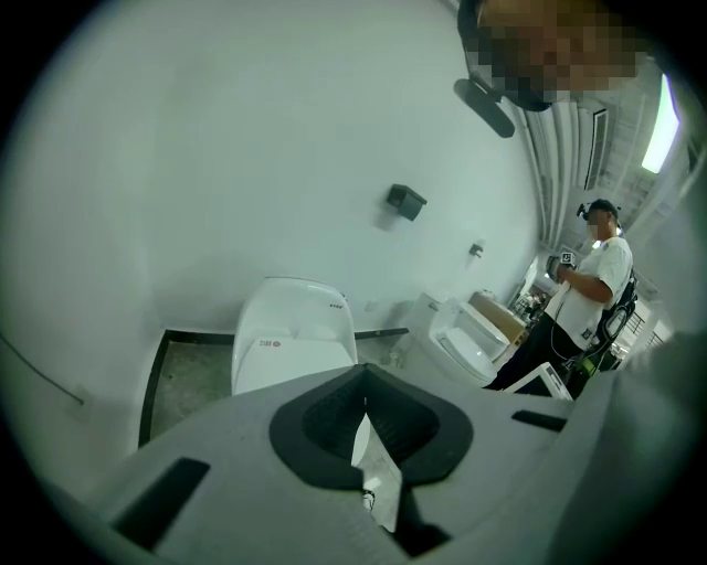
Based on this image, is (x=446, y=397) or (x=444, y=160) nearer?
(x=446, y=397)

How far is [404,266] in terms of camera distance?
3.683 ft

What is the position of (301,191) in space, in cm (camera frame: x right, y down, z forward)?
(-23.7, -37.9, 61.5)

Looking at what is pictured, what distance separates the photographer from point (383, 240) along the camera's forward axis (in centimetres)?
92.7

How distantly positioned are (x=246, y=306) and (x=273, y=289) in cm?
9.8

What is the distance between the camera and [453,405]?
5.5cm

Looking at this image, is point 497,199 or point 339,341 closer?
point 339,341

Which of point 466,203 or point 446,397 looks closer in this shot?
point 446,397

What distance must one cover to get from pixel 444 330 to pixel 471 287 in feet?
3.95

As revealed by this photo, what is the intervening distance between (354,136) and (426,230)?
2.342 ft

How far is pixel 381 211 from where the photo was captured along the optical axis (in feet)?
2.70

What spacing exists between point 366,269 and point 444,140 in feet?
2.99

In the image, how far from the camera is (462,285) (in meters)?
1.72

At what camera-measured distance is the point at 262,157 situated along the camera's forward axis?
0.48 metres

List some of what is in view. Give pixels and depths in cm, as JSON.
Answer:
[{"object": "toilet", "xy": [292, 343], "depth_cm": 51.1}]

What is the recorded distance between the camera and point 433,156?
0.76 metres

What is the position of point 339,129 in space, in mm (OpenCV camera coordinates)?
(-77, -625, 533)

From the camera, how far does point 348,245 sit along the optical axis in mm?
849
